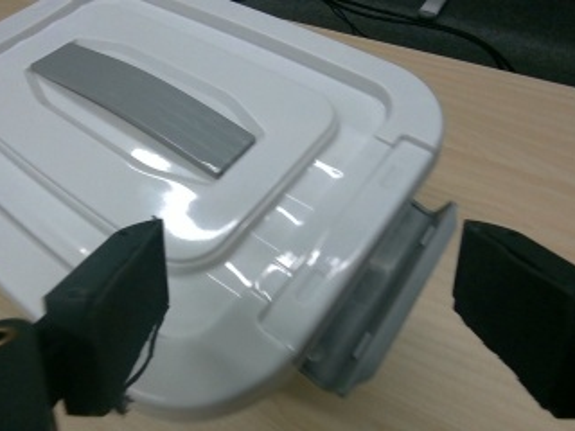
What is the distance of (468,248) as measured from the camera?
3.37 inches

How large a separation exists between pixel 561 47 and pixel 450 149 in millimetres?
1485

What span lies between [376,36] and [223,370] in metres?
1.583

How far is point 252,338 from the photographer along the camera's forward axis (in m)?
0.124

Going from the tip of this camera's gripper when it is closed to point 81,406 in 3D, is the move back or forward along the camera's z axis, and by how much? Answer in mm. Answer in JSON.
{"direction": "back", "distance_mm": 52}

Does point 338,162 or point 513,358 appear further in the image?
point 338,162

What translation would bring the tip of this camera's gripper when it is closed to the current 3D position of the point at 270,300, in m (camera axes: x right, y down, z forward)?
(-0.011, 0.022, 0.018)

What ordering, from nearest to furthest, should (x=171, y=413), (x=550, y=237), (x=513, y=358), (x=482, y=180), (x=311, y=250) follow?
(x=513, y=358) → (x=171, y=413) → (x=311, y=250) → (x=550, y=237) → (x=482, y=180)

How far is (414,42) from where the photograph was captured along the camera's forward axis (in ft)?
4.777

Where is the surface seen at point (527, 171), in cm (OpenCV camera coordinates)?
(18.9, -3.5, 31.2)

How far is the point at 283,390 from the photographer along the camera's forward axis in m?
0.227

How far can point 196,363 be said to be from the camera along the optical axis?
120 millimetres

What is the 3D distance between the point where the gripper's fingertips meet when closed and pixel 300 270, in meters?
0.027

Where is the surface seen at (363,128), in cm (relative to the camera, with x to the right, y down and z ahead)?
(3.4, -4.0, 17.8)

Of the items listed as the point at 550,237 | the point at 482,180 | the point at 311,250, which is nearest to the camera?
the point at 311,250

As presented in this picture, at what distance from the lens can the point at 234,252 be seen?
0.145 meters

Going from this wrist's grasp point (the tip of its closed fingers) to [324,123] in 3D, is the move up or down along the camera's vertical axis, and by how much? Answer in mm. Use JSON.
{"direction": "up", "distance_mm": 47}

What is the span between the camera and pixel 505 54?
1403 millimetres

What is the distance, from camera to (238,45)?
212mm

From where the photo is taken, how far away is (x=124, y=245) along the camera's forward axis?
0.075 metres

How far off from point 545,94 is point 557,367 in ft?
1.239

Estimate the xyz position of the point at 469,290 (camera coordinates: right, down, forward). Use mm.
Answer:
(40, 16, 86)

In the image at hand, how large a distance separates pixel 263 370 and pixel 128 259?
0.066 meters

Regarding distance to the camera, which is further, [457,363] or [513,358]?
[457,363]

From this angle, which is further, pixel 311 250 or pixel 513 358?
pixel 311 250

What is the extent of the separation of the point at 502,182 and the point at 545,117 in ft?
0.298
